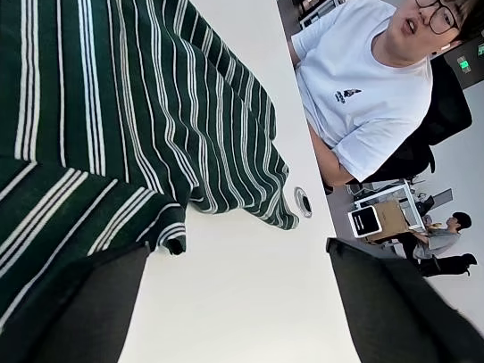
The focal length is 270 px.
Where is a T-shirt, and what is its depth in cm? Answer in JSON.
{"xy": [366, 105], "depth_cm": 81.2}
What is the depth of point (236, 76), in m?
0.37
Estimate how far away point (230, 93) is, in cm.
34.0
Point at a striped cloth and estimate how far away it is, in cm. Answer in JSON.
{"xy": [113, 114], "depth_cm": 18.6}
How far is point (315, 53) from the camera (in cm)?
85.3
